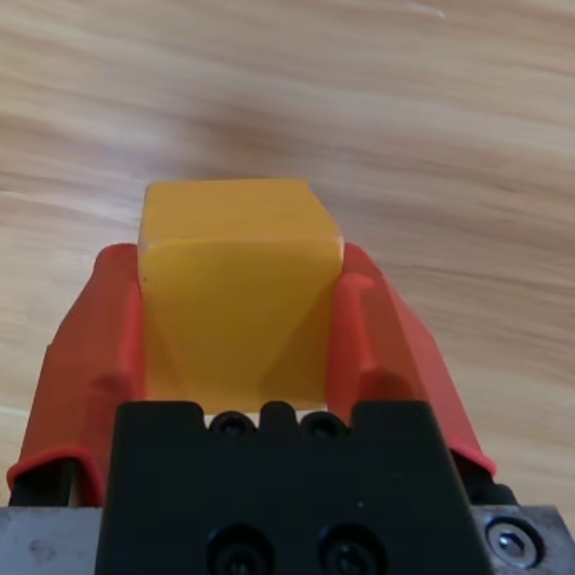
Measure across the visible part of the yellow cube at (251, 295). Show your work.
Real span: about 3.9 cm
Opposite edges: (144, 298), (331, 294)
Apparent span = sqrt((331 - 144)^2 + (298 - 294)^2) = 187 px
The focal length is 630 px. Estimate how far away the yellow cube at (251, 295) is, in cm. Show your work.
Distance from the camera = focal length * real span / apparent span = 630 * 3.9 / 187 = 13.1 cm
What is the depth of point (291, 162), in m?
0.243
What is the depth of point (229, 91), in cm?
23.7
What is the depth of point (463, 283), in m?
0.253
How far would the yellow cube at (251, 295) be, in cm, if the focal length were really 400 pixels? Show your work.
Distance from the camera = focal length * real span / apparent span = 400 * 3.9 / 187 = 8.3 cm
